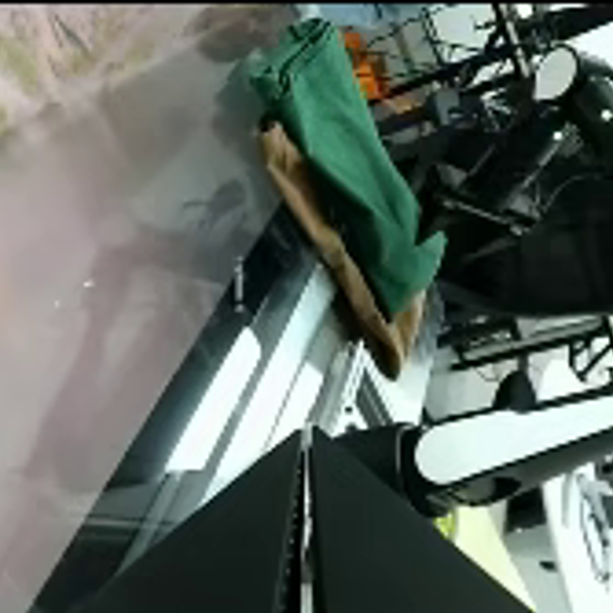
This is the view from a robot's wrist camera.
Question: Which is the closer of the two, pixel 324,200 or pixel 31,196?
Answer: Going with pixel 31,196.

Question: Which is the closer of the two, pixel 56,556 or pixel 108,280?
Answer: Going with pixel 56,556.

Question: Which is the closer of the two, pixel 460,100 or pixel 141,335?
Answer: Going with pixel 141,335.

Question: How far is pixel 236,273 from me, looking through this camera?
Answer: The camera is 30.8 in from pixel 236,273.

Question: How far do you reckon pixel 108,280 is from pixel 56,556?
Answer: I'd say 7.6 in.

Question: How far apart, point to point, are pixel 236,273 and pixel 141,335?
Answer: The distance is about 6.5 in.

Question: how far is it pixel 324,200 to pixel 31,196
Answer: About 16.9 in apart.

